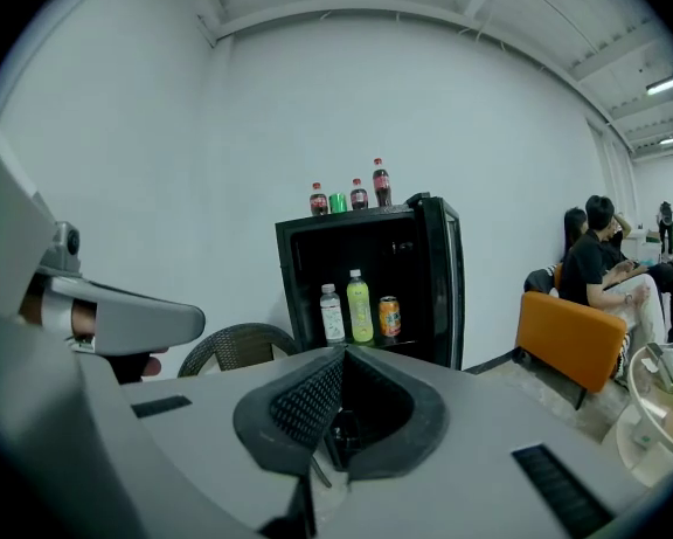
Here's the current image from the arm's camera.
How far off is point (x=250, y=317) from whoever took this picture? Along the camera's viewing axis, point (x=250, y=317) is 0.878m out.
What's the 3D distance point (x=270, y=106) to point (x=372, y=186)? The direct distance between point (x=270, y=106) and point (x=372, y=186) works out to 0.769m.
How much is the distance from point (x=250, y=317) to point (x=234, y=333)? The 3D distance between point (x=250, y=317) and point (x=234, y=333) comes to 0.120m.
how far between point (x=306, y=104) and point (x=310, y=121) The distance separating point (x=306, y=104) and point (x=310, y=121) is roughly 0.127m.
Depth estimate for point (x=306, y=104), please. In this image, the depth of point (x=306, y=104) is roughly 0.750m.
